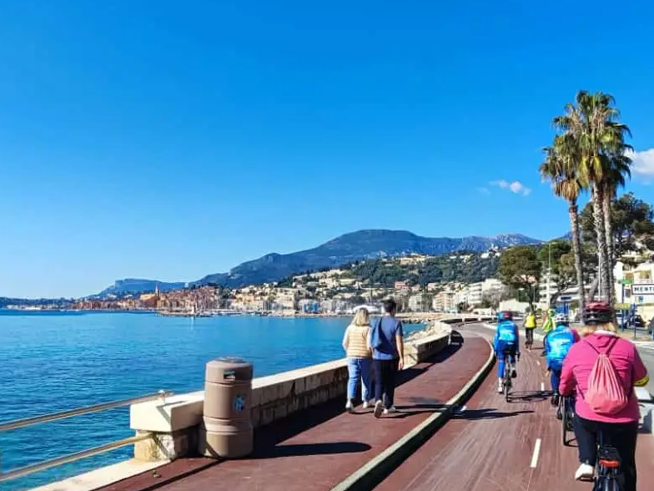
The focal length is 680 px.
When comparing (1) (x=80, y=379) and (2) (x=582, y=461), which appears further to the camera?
(1) (x=80, y=379)

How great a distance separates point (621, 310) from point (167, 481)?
52.3m

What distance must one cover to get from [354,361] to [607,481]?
22.3ft

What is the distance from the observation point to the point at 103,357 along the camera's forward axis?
179ft

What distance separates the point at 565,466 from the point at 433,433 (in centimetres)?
263

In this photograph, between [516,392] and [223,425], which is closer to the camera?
[223,425]

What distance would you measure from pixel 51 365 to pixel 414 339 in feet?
99.1

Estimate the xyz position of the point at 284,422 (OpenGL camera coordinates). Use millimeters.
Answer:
(-673, -2846, -10636)

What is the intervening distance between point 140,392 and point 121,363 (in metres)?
19.4

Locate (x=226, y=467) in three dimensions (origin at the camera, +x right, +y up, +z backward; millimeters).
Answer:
(-1129, -2529, -7539)

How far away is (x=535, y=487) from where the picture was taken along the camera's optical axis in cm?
702

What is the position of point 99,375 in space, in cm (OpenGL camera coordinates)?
(-1338, -784, -4032)

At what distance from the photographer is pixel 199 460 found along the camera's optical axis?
7.82m

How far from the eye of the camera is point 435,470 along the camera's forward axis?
795cm

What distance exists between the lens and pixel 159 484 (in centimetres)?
679

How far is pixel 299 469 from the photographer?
24.3ft

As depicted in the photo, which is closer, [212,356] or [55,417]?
[55,417]

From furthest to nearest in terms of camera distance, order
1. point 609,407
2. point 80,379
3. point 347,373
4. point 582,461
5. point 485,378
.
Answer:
1. point 80,379
2. point 485,378
3. point 347,373
4. point 582,461
5. point 609,407

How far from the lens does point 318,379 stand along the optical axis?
12.3 m

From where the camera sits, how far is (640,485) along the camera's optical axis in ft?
22.9

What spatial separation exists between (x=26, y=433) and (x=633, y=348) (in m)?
21.3

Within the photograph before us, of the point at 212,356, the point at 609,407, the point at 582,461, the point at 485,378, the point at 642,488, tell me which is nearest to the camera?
the point at 609,407

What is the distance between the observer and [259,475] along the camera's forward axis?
23.5 feet
